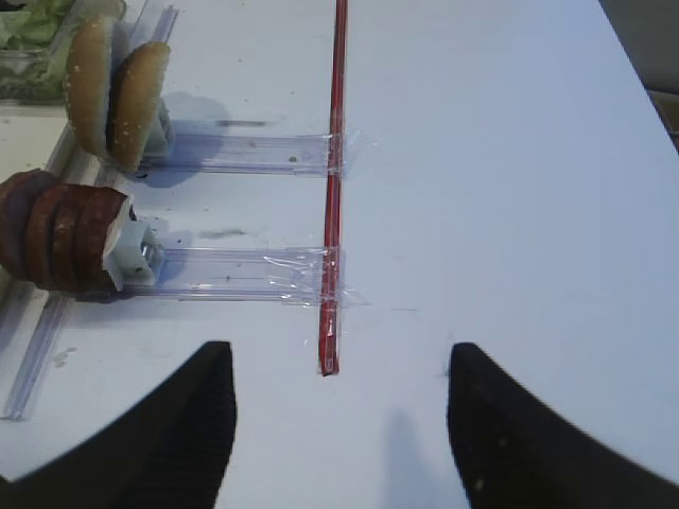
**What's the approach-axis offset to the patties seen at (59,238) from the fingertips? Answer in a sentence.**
For the fingertips to be even with the patties seen at (59,238), the arm must advance 147 mm.

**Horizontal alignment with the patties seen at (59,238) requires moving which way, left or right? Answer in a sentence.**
To bring the tool in line with the patties seen at (59,238), nudge it left.

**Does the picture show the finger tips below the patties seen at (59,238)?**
Yes.

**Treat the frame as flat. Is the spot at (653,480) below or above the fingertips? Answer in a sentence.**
In the frame, the spot at (653,480) is below the fingertips.

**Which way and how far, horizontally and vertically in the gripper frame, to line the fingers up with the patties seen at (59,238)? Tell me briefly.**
You'd move 141 mm to the left and 22 mm down.

